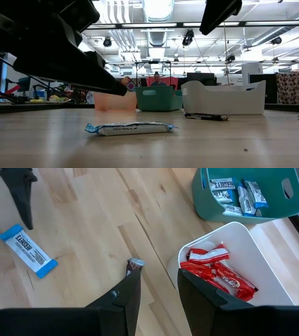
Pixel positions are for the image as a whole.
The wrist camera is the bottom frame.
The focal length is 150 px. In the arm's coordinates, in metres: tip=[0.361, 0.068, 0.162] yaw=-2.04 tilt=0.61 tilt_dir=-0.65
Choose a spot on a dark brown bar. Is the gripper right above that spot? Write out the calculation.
Dark brown bar: pixel (135, 263)
Spot straight below the gripper: (142, 283)
Offset right in the image ≈ -0.014 m
Offset up in the image ≈ 0.033 m
Image right, in the arm's axes = (cos(yaw), sin(yaw)) = (cos(-2.04), sin(-2.04)) = (-0.452, -0.892)
Image up, in the arm's axes = (-sin(yaw), cos(yaw)) = (0.892, -0.452)
Move = offset right × image right + offset up × image up = -0.014 × (-0.452, -0.892) + 0.033 × (0.892, -0.452) = (0.036, -0.002) m
Goal = tip + move = (0.361, 0.068) + (0.036, -0.002) = (0.397, 0.066) m
Length of the move = √(0.036² + (-0.002)²) = 0.036 m
Lined up (within 0.02 m)? 0.036 ≥ 0.02, so no
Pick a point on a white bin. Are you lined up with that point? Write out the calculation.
White bin: pixel (261, 266)
Spot straight below the gripper: (142, 283)
Offset right in the image ≈ 0.193 m
Offset up in the image ≈ 0.027 m
Image right, in the arm's axes = (cos(yaw), sin(yaw)) = (cos(-2.04), sin(-2.04)) = (-0.452, -0.892)
Image up, in the arm's axes = (-sin(yaw), cos(yaw)) = (0.892, -0.452)
Move = offset right × image right + offset up × image up = 0.193 × (-0.452, -0.892) + 0.027 × (0.892, -0.452) = (-0.063, -0.184) m
Goal = tip + move = (0.361, 0.068) + (-0.063, -0.184) = (0.298, -0.116) m
Length of the move = √((-0.063)² + (-0.184)²) = 0.194 m
Lined up (within 0.02 m)? 0.194 ≥ 0.02, so no
